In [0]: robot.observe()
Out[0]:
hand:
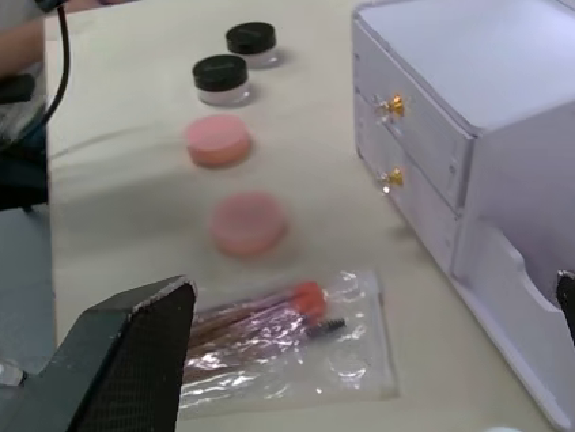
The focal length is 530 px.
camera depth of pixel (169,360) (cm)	8.6
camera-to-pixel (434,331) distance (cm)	32.7
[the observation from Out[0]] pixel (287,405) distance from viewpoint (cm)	30.5
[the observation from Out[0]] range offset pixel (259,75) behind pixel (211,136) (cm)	9.9
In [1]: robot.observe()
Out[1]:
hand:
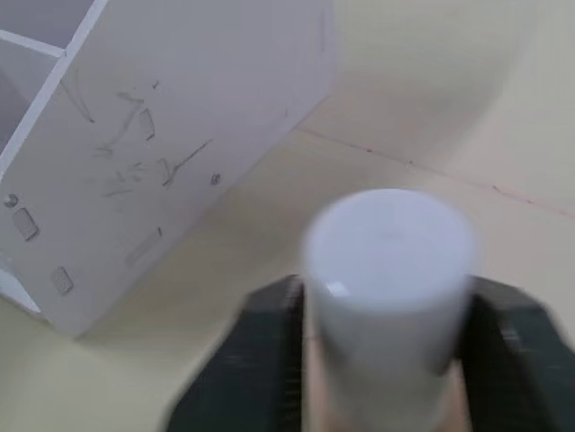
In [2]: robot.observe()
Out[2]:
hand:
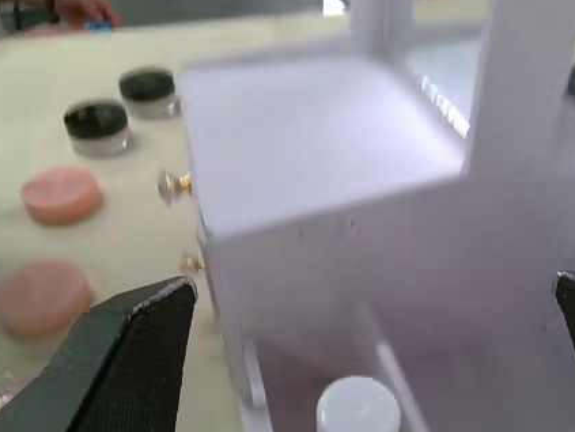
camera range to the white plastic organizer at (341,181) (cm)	22.6
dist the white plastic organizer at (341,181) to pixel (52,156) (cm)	35.0
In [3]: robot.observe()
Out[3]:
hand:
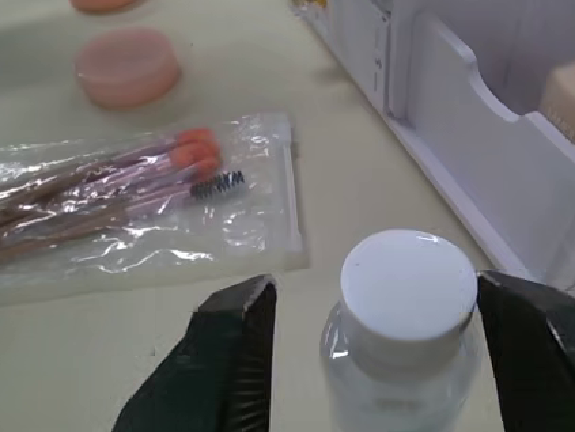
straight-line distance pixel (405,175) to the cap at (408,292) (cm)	16.4
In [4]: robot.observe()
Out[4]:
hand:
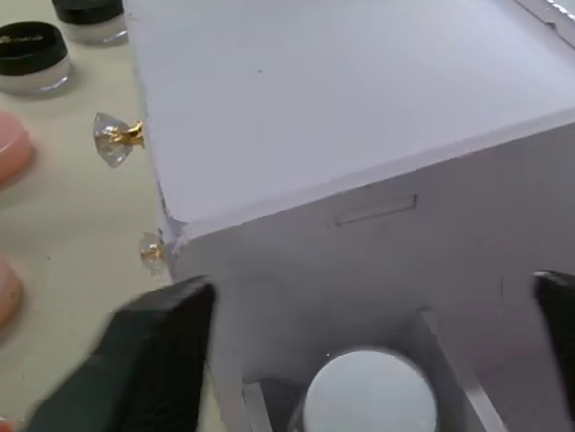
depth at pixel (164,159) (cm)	12.8
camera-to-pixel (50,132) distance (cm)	34.6
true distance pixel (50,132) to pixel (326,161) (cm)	27.5
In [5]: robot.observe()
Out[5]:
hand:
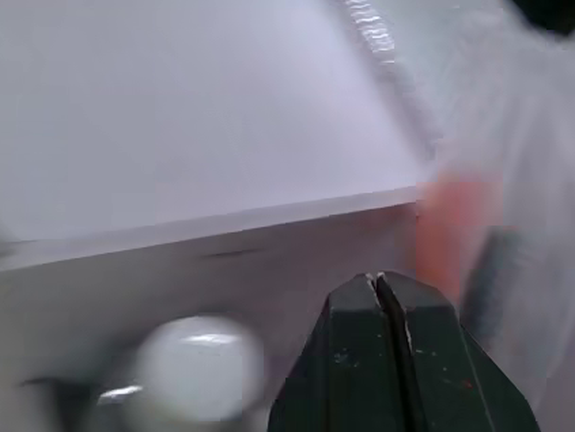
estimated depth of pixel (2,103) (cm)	11.1
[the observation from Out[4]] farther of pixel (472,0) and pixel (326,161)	pixel (472,0)
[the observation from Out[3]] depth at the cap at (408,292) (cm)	9.1
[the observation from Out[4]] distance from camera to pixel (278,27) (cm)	17.3
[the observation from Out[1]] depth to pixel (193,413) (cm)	6.5
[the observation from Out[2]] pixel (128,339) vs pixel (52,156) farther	pixel (52,156)
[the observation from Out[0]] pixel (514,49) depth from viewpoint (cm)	30.9
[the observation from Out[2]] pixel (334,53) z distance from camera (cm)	32.8
